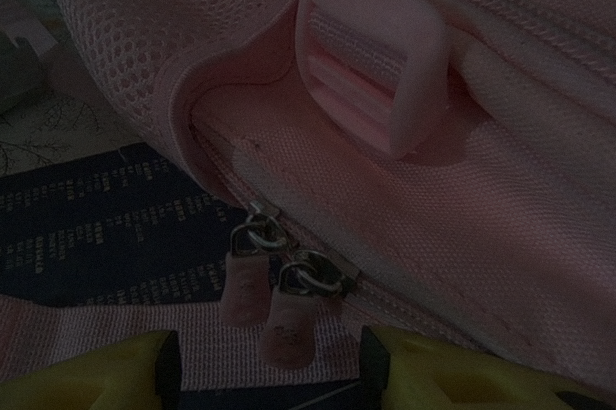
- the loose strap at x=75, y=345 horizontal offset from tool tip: left 2 inches
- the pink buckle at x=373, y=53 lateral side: right
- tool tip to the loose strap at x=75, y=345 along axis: 1 inch
